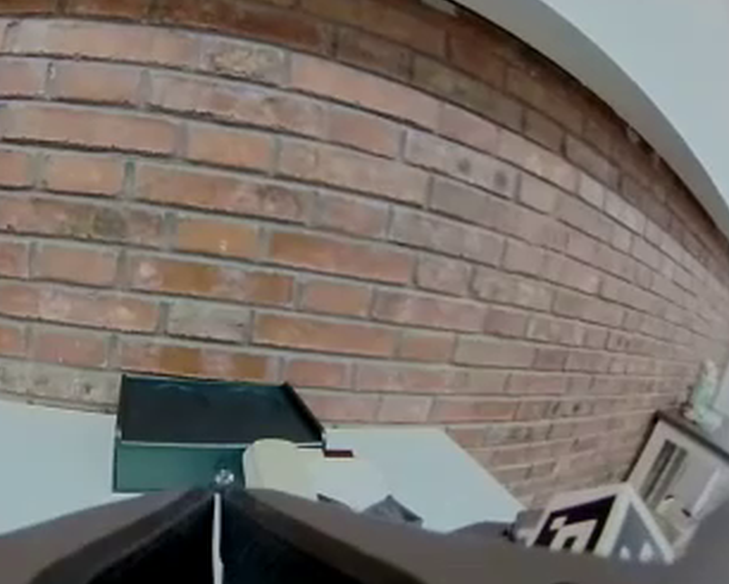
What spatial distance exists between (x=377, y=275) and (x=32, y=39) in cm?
58.2

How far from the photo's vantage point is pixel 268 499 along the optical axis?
0.091 meters

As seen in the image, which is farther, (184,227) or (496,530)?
(184,227)

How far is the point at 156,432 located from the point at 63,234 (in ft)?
0.913

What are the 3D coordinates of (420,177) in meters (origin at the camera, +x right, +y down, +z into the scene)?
(0.089, -0.170, 0.562)

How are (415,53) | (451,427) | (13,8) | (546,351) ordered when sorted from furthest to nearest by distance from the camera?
(546,351), (451,427), (415,53), (13,8)

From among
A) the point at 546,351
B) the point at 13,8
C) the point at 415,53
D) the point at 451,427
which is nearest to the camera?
the point at 13,8

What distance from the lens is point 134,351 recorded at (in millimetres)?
410

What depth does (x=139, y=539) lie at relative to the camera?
0.186 feet

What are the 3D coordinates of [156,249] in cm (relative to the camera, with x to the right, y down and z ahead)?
(-25.7, -5.9, 39.9)

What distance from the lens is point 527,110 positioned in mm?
647

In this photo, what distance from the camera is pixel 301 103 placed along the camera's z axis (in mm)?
454

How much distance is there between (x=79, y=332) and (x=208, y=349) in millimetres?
183

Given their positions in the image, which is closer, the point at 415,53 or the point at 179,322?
the point at 179,322

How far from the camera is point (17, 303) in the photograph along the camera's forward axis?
317 millimetres

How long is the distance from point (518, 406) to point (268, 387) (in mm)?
582

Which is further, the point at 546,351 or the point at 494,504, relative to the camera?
the point at 546,351

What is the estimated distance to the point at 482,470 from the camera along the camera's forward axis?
603mm

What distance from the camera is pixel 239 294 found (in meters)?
0.466

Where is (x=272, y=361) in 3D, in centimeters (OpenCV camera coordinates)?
(-13.0, 10.2, 51.1)

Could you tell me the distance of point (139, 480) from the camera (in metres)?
0.298

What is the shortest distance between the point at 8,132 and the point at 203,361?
41.2 cm

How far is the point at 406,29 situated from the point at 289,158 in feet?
0.913
